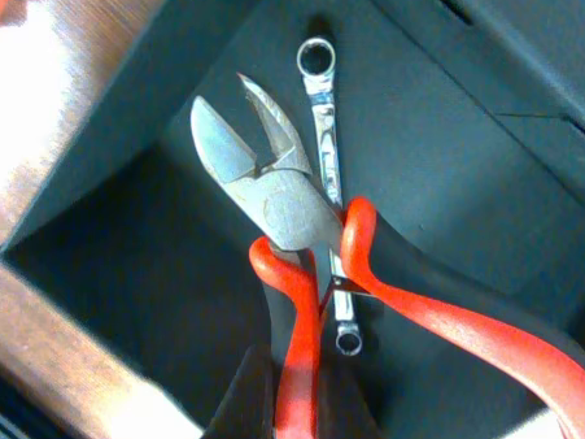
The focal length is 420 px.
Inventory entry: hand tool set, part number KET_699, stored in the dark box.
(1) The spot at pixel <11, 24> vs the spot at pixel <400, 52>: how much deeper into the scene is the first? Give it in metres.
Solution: Looks like 0.031 m.
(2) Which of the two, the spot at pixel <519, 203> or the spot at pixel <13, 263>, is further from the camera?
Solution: The spot at pixel <519, 203> is further.
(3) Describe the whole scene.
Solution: A pair of cutting pliers with red and black handles lies open inside a dark box, on top of a shiny silver wrench with a ring at each end. The box sits on a brown, glossy surface that reflects bright light. Dark gripper fingers reach in from the bottom edge around one of the red handles.
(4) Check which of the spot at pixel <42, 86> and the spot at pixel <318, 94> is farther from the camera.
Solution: The farther one is the spot at pixel <42, 86>.
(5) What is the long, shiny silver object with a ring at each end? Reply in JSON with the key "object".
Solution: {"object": "wrench"}
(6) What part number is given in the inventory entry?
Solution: KET_699
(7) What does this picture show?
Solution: It shows red-handled cutting pliers and a silver wrench in a dark box, with a gripper at the bottom edge.
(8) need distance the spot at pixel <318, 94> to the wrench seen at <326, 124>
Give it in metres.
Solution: It's about 0.015 m.
